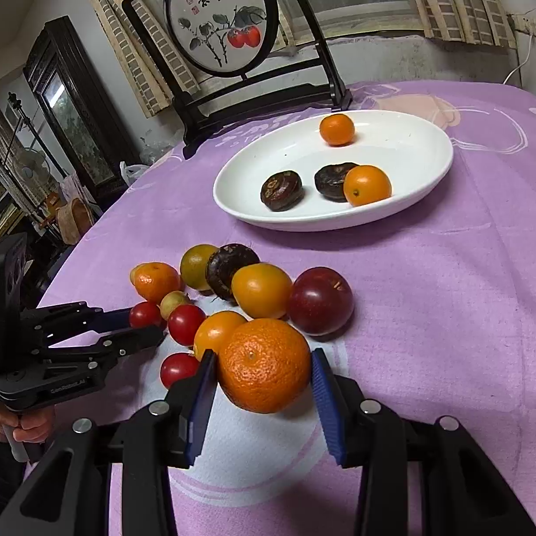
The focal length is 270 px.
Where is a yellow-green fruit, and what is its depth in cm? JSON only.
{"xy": [192, 269], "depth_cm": 21.1}
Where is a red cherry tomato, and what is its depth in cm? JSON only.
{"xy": [185, 320], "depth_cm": 18.3}
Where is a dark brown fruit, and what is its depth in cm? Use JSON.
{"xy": [329, 179], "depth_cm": 21.7}
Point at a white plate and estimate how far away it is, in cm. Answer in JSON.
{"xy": [415, 152], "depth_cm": 23.4}
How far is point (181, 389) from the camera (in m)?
0.09
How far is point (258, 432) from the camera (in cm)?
13.9
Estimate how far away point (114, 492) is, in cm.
13.3
